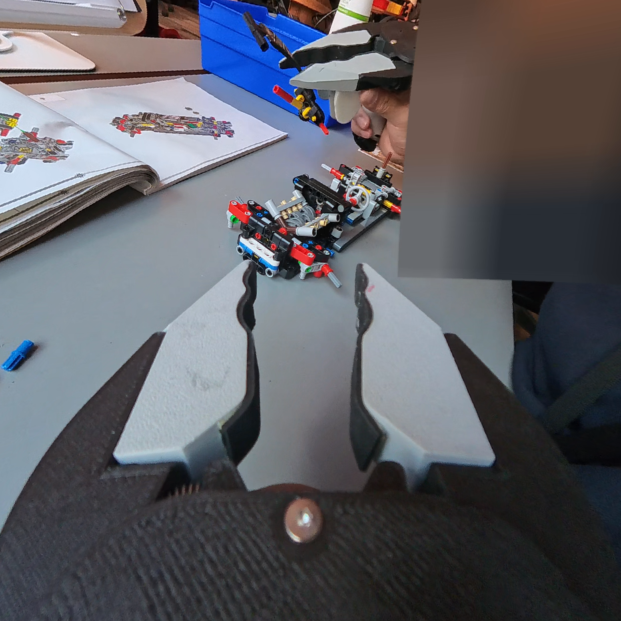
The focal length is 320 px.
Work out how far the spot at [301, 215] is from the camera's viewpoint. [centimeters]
27.4 cm
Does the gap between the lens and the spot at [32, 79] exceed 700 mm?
no
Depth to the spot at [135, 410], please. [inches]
2.8 in
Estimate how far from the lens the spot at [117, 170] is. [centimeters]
24.1 cm
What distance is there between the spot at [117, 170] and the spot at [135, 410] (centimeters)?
24.1 cm
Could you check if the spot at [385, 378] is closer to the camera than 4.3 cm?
no
